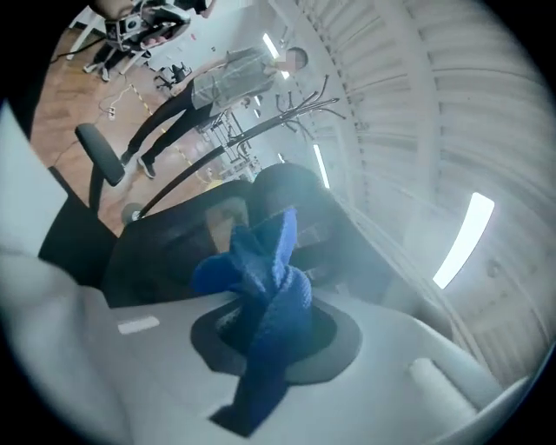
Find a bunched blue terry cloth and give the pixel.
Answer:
[264,286]

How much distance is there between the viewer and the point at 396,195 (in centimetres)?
181.9

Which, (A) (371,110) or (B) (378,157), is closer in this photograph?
(A) (371,110)

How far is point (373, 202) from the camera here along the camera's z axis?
2590mm

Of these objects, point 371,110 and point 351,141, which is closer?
point 371,110

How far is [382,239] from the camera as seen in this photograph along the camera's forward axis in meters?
2.10

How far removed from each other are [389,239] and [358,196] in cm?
126.5

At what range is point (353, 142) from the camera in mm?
2135

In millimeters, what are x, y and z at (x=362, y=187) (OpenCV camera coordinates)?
(1907, -743, 2667)

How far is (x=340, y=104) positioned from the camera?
1.76 meters

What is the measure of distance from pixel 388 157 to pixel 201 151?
3.64m

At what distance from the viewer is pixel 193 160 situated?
2.04 metres

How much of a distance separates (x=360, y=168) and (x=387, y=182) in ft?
2.26

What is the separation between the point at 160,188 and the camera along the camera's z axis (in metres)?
1.14

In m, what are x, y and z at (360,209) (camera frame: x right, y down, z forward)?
(2.054, -0.248, 2.991)

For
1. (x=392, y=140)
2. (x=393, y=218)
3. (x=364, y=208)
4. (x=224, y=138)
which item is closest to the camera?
(x=392, y=140)

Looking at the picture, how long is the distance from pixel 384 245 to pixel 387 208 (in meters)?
0.75

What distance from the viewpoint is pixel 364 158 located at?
224.3 centimetres
